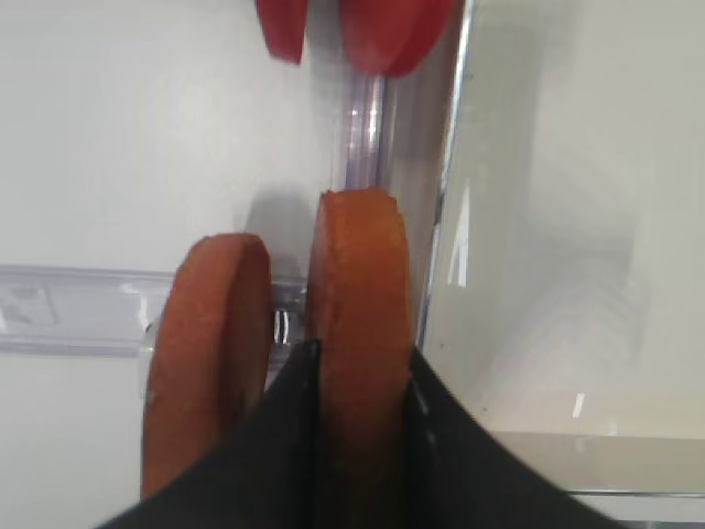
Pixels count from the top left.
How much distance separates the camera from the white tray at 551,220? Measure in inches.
~8.1 in

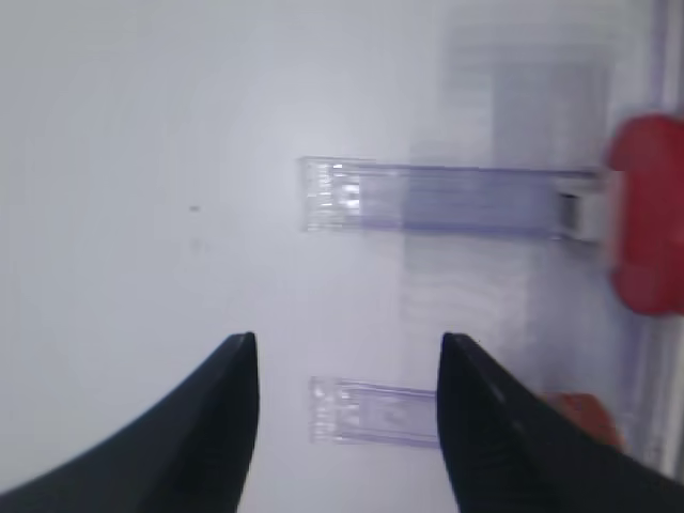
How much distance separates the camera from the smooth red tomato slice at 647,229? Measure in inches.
~7.6 in

